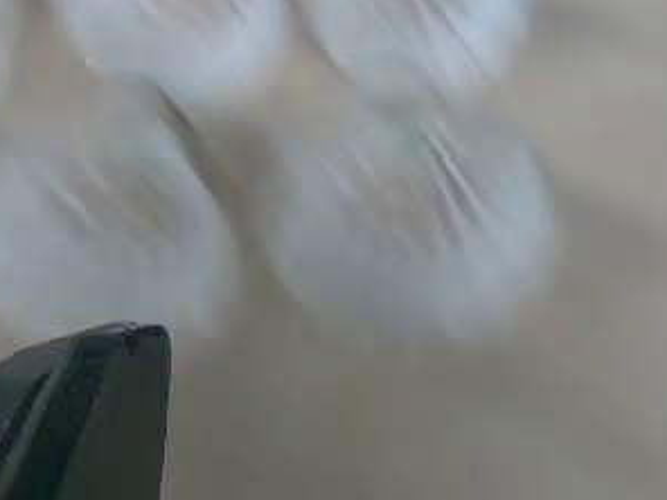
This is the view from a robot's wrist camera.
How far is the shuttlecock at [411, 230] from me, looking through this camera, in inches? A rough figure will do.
Approximately 9 inches.
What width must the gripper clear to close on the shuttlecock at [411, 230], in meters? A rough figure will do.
It measures about 0.07 meters.
